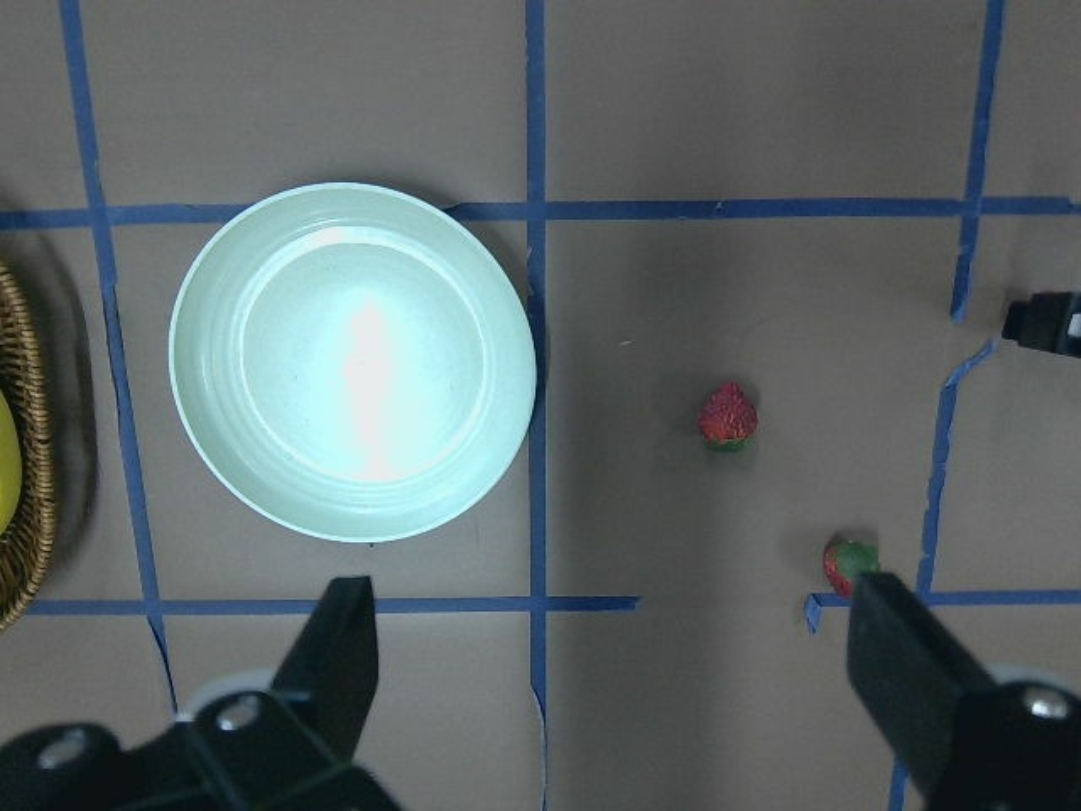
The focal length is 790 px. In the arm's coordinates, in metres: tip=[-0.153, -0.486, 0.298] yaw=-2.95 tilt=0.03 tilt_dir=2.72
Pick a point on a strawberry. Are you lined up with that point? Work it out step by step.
Strawberry: at (727, 418)
Where the gripper would land: (572, 354)
Gap right in the picture: about 0.083 m
Gap up in the picture: about -0.033 m
Picture right, in the arm's axes = (cos(yaw), sin(yaw)) = (cos(-2.95), sin(-2.95)) = (-0.982, -0.190)
Picture up, in the arm's axes = (-sin(yaw), cos(yaw)) = (0.190, -0.982)
Move = gap right * picture right + gap up * picture up = 0.083 * (-0.982, -0.190) + (-0.033) * (0.190, -0.982) = (-0.088, 0.017) m
Goal = tip + move = (-0.153, -0.486) + (-0.088, 0.017) = (-0.241, -0.469) m
Distance to move = sqrt((-0.088)^2 + 0.017^2) = 0.090 m
Lined up (within 0.02 m)? 0.090 >= 0.02, so no
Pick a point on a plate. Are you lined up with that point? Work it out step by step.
Plate: at (355, 362)
Where the gripper would land: (572, 354)
Gap right in the picture: about -0.122 m
Gap up in the picture: about -0.001 m
Picture right, in the arm's axes = (cos(yaw), sin(yaw)) = (cos(-2.95), sin(-2.95)) = (-0.982, -0.190)
Picture up, in the arm's axes = (-sin(yaw), cos(yaw)) = (0.190, -0.982)
Move = gap right * picture right + gap up * picture up = -0.122 * (-0.982, -0.190) + (-0.001) * (0.190, -0.982) = (0.120, 0.024) m
Goal = tip + move = (-0.153, -0.486) + (0.120, 0.024) = (-0.033, -0.462) m
Distance to move = sqrt(0.120^2 + 0.024^2) = 0.122 m
Lined up (within 0.02 m)? 0.122 >= 0.02, so no
